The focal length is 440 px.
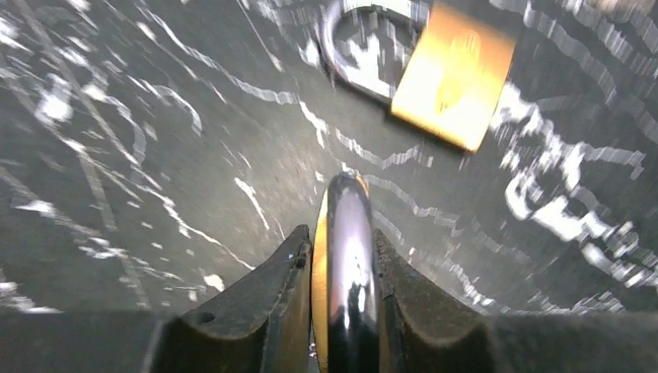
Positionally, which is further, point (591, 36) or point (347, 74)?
point (591, 36)

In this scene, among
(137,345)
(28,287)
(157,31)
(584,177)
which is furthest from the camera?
(584,177)

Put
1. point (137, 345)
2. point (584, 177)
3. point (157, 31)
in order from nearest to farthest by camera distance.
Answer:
1. point (137, 345)
2. point (157, 31)
3. point (584, 177)

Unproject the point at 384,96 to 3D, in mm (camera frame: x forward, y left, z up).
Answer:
(226, -29, 46)

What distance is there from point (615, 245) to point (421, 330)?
0.23 metres

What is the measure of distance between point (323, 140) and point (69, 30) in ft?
0.44

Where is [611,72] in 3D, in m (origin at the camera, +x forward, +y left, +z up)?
(0.257, -0.172, 0.069)

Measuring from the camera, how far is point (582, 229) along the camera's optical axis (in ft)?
0.77

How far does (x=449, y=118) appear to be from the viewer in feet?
0.72

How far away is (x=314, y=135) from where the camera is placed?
0.22 meters

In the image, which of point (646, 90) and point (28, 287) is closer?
point (28, 287)

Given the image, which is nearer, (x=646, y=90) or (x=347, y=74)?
(x=347, y=74)

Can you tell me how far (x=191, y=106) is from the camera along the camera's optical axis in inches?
8.47

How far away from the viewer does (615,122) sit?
0.821 feet

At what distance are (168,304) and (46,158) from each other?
0.09 metres

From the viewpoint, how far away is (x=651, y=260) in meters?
0.24

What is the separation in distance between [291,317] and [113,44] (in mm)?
190

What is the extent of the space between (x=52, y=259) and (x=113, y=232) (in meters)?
0.03

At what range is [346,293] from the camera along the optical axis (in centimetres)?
10.5

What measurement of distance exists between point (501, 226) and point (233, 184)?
0.455 feet

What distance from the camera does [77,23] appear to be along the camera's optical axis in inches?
8.44

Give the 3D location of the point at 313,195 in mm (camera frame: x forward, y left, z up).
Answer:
(216, 7, -4)

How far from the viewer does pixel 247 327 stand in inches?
2.68
